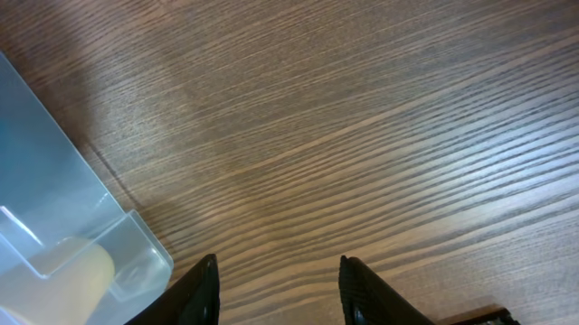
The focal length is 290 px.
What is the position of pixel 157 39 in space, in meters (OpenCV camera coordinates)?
(-0.090, -0.086, 0.204)

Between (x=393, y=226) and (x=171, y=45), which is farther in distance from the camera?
(x=393, y=226)

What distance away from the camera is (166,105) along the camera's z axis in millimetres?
220

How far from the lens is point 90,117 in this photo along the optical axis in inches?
8.81

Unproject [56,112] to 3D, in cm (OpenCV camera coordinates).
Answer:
(-17.7, -3.8, 22.3)

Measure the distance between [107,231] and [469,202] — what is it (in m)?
0.31

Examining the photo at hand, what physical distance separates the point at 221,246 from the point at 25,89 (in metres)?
0.19

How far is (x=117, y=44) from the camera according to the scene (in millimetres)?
206

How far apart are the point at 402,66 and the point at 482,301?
239 mm

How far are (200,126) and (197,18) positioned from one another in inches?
2.99

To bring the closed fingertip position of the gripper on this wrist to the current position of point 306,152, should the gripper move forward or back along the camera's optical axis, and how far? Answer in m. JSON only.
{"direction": "forward", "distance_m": 0.135}

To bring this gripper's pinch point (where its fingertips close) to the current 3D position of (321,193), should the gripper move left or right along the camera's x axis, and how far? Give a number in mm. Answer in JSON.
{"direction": "right", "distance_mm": 29}

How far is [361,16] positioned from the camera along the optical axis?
19.7 cm

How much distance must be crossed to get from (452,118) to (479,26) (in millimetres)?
64

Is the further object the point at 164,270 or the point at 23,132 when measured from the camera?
the point at 164,270

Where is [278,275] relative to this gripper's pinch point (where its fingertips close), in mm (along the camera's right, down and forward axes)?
(-8, 71, 176)

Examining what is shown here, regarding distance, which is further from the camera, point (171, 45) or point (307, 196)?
point (307, 196)

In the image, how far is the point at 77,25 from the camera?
202 millimetres

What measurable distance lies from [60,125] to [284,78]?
0.584 ft

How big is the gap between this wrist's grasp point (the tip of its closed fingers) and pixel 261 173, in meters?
0.15

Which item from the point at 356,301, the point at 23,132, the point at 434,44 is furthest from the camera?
the point at 23,132

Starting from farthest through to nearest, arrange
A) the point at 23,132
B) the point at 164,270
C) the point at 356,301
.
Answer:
the point at 164,270
the point at 23,132
the point at 356,301

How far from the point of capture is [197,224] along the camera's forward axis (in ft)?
0.83

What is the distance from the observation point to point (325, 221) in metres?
0.25

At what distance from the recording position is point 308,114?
0.722ft

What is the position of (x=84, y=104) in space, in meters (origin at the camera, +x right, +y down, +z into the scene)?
(-0.153, -0.044, 0.220)

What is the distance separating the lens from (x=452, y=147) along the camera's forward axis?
0.23 metres
